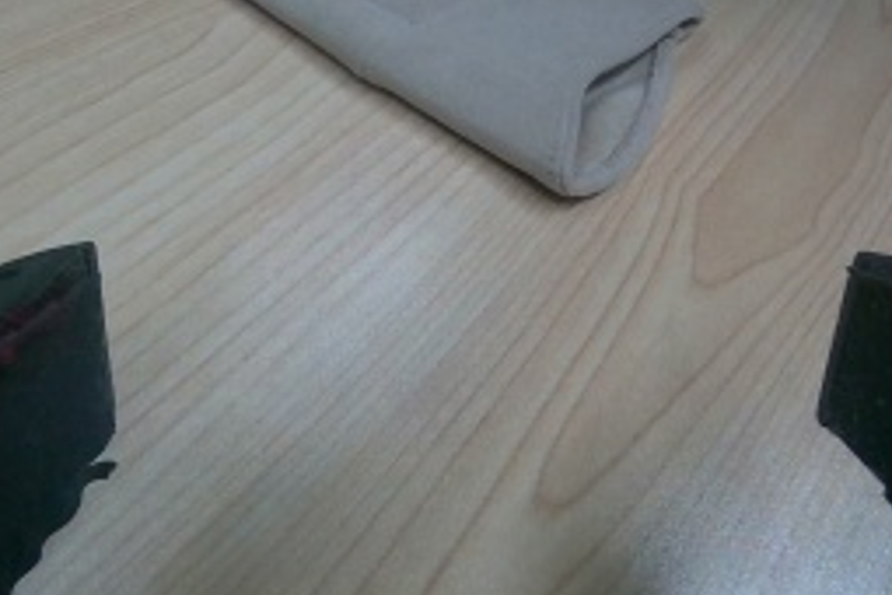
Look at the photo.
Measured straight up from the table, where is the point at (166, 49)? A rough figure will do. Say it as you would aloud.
Zero centimetres.

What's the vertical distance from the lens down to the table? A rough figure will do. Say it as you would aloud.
Eleven centimetres.

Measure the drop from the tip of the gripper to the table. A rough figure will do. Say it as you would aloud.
Two centimetres.

